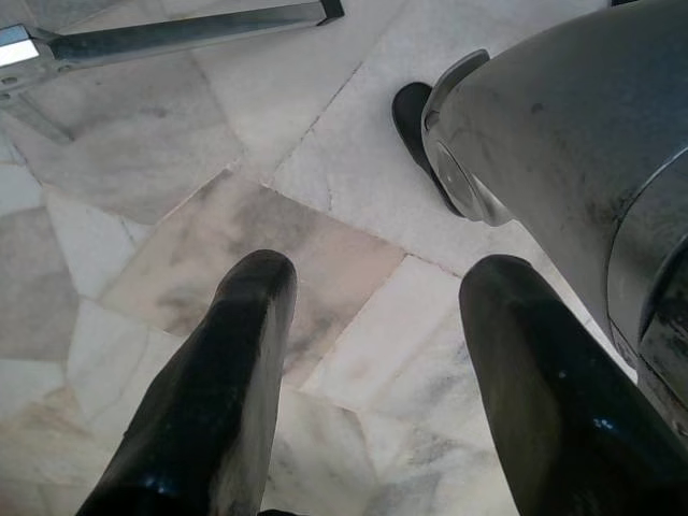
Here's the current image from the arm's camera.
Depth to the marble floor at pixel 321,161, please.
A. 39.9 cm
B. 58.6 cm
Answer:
B.
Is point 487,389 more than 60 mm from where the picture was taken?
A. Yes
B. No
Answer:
A.
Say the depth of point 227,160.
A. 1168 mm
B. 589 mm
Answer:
B.
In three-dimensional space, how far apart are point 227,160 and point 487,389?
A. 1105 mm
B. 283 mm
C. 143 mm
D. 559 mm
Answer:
D.
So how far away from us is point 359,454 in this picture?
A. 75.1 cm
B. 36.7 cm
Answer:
A.
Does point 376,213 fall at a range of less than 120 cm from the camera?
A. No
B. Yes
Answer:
B.
